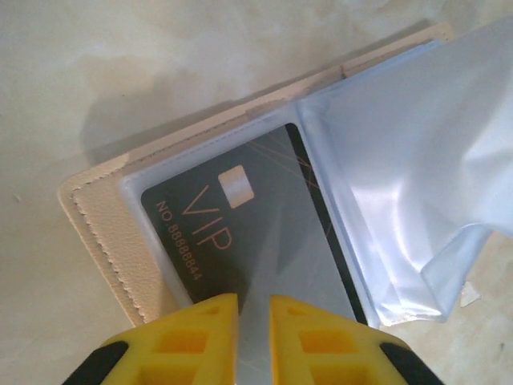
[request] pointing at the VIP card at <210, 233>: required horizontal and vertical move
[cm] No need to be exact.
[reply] Left: 1 cm, then up: 2 cm
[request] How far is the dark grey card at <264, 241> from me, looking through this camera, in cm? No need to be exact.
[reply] Roughly 10 cm
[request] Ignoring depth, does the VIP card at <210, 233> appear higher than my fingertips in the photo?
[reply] Yes
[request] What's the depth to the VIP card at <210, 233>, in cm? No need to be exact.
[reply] Roughly 10 cm
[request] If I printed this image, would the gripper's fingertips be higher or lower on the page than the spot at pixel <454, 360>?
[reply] Higher
